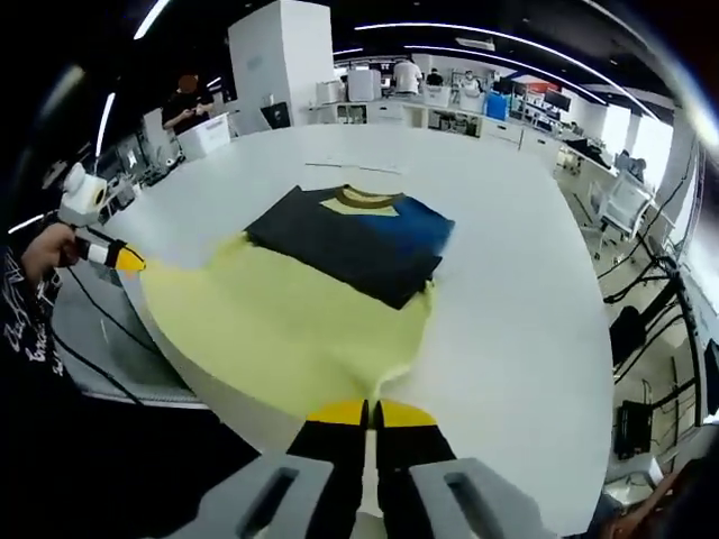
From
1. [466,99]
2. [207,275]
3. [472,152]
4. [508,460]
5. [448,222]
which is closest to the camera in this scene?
[508,460]

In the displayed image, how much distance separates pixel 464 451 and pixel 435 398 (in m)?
0.060

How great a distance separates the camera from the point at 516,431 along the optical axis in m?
0.162

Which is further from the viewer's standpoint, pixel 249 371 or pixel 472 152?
pixel 472 152

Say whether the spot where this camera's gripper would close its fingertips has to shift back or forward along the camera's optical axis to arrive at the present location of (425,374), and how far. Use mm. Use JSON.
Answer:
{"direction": "forward", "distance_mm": 83}

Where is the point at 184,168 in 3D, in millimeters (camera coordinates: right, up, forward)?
(-1075, 699, 928)

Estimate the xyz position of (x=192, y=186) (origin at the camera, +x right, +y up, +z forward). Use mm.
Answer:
(-659, 380, 638)

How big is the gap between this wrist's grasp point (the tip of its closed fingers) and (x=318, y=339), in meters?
0.105

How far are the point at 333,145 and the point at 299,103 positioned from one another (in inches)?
90.73

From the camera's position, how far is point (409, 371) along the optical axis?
0.212 meters

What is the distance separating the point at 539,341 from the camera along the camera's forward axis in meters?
0.221

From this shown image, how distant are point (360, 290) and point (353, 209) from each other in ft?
0.610

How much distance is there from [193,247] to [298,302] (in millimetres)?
314

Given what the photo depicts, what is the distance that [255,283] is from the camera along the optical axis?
27.4 cm

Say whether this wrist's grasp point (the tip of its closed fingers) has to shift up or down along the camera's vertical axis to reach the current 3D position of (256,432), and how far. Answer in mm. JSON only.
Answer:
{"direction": "down", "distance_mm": 80}

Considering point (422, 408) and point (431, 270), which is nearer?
point (422, 408)

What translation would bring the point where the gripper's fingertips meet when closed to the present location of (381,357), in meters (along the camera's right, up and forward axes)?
(-0.001, -0.006, 0.075)

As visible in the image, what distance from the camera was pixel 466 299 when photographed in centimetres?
26.6

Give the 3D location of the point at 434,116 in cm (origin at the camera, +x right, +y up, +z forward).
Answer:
(117.9, 314.2, 334.0)

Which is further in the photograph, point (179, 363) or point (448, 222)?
point (448, 222)

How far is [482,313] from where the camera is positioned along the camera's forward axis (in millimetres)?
252

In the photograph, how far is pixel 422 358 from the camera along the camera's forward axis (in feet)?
0.727

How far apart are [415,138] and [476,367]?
2.721 feet

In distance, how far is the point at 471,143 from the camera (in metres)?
0.735

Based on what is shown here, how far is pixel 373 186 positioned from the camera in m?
0.461

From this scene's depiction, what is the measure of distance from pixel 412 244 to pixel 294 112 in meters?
2.835

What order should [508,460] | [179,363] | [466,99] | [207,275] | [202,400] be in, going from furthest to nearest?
1. [466,99]
2. [207,275]
3. [179,363]
4. [202,400]
5. [508,460]
